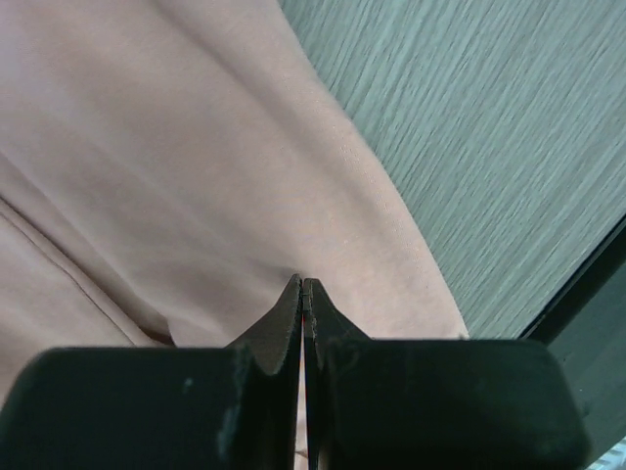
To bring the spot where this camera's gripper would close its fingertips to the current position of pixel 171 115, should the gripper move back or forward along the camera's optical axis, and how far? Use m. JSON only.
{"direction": "back", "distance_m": 0.019}

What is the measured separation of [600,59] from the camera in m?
0.14

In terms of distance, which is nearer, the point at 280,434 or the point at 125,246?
the point at 280,434

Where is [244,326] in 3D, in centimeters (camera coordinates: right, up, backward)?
(-3.1, -4.0, -17.1)

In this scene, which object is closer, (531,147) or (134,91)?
(134,91)

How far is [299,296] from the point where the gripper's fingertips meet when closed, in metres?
0.03

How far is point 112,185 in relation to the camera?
13.9cm

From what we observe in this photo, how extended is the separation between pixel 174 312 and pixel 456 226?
0.415ft

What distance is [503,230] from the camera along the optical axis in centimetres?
17.1

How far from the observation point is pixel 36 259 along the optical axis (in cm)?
14.7

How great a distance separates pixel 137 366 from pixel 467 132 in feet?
0.48

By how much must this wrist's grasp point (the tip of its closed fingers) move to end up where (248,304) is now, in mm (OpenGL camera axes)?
(-25, -11, -18)

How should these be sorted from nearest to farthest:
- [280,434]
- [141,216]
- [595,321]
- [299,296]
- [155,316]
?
[280,434], [299,296], [141,216], [155,316], [595,321]

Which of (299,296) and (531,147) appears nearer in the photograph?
(299,296)

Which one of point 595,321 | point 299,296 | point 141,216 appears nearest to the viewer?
point 299,296

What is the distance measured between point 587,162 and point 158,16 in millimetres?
172

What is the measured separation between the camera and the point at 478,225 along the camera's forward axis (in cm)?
16.8

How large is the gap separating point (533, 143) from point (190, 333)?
0.16 meters

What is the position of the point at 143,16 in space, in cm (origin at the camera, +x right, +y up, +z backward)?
(-5.2, 6.8, -11.7)

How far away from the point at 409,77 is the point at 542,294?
0.423 feet

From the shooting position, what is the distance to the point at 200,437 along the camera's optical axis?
29 mm

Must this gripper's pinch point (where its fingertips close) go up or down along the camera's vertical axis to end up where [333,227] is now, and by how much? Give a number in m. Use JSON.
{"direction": "up", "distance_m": 0.022}

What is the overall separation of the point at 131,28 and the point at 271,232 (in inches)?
3.24

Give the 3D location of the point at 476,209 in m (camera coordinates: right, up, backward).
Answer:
(0.070, 0.012, -0.164)

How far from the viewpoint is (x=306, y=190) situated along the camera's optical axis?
14.8cm

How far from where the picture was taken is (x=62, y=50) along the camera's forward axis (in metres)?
0.12

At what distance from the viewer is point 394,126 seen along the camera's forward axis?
0.473ft
